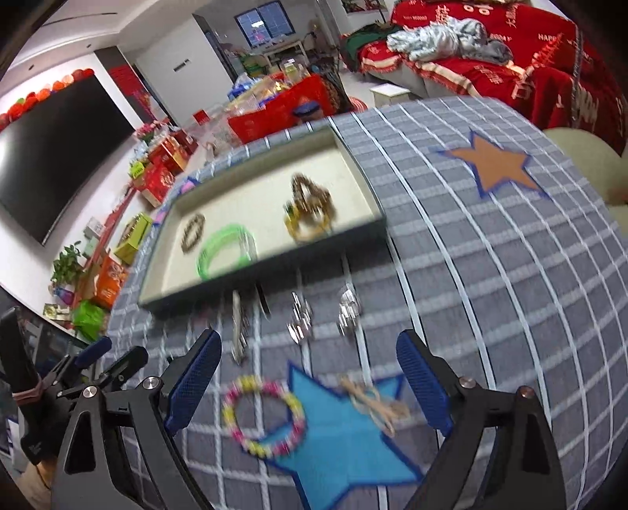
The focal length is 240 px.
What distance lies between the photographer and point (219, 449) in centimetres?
15.0

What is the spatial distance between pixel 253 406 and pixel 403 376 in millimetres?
116

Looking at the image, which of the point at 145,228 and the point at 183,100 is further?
the point at 183,100

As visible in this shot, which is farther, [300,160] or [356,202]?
[300,160]

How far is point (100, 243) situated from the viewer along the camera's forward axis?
134.0 centimetres

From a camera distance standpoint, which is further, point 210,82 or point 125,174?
point 210,82

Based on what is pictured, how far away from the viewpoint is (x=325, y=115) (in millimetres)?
724

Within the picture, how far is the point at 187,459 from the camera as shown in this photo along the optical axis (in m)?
0.149

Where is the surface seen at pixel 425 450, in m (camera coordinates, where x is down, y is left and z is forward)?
(0.117, -0.076, 0.108)

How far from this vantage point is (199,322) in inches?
9.08

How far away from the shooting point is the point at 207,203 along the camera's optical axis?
0.360m

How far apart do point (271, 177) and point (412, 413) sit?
1.059 ft

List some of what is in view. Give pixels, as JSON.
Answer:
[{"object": "beaded bracelet", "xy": [262, 417]}]

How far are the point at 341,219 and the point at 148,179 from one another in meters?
2.280

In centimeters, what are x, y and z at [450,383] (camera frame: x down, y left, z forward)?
(4.0, -5.0, 6.6)

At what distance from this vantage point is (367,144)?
0.302 metres

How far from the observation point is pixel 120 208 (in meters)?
1.574

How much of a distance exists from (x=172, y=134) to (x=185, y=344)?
288.7 cm
